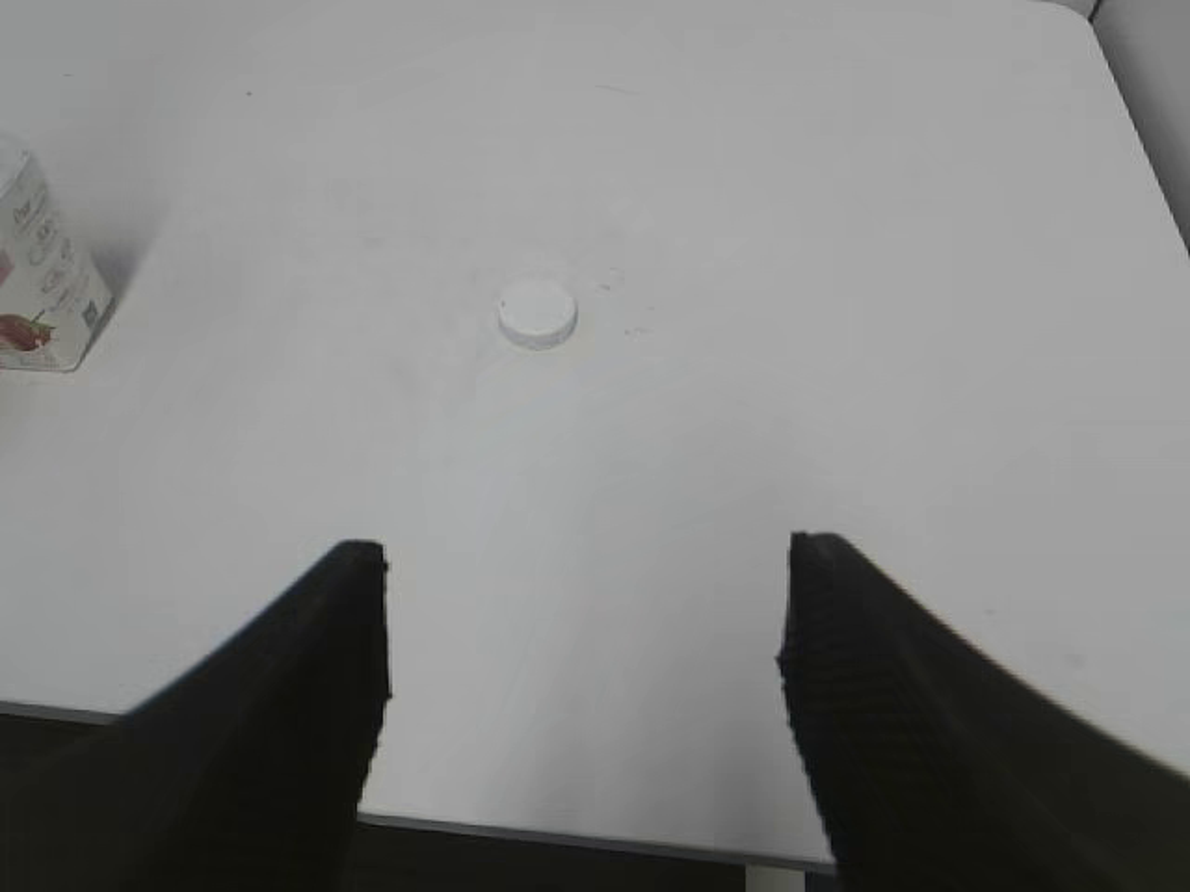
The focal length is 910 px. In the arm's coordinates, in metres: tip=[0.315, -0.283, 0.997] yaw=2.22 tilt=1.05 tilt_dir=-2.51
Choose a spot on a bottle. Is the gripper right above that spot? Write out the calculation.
Bottle: at (41, 266)
Going straight down, the gripper lands at: (560, 890)
Offset right in the image ≈ -0.223 m
Offset up in the image ≈ 0.235 m
Image right, in the arm's axes = (cos(yaw), sin(yaw)) = (cos(2.22), sin(2.22)) = (-0.605, 0.797)
Image up, in the arm's axes = (-sin(yaw), cos(yaw)) = (-0.797, -0.605)
Move = offset right · image right + offset up · image up = -0.223 · (-0.605, 0.797) + 0.235 · (-0.797, -0.605) = (-0.052, -0.320) m
Target = tip + move = (0.315, -0.283) + (-0.052, -0.320) = (0.263, -0.603) m
Length of the move = √((-0.052)² + (-0.320)²) = 0.324 m
Lined up (within 0.02 m)? 0.324 ≥ 0.02, so no
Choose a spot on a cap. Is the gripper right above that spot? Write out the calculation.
Cap: at (536, 313)
Going straight down, the gripper lands at: (560, 890)
Offset right in the image ≈ -0.013 m
Offset up in the image ≈ 0.261 m
Image right, in the arm's axes = (cos(yaw), sin(yaw)) = (cos(2.22), sin(2.22)) = (-0.605, 0.797)
Image up, in the arm's axes = (-sin(yaw), cos(yaw)) = (-0.797, -0.605)
Move = offset right · image right + offset up · image up = -0.013 · (-0.605, 0.797) + 0.261 · (-0.797, -0.605) = (-0.200, -0.168) m
Target = tip + move = (0.315, -0.283) + (-0.200, -0.168) = (0.115, -0.451) m
Length of the move = √((-0.200)² + (-0.168)²) = 0.261 m
Lined up (within 0.02 m)? 0.261 ≥ 0.02, so no
